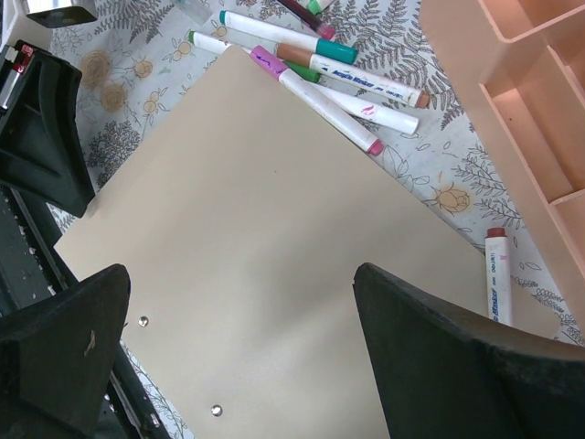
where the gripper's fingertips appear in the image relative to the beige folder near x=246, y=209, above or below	below
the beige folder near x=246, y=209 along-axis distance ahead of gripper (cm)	12.4
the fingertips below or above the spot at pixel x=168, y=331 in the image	above
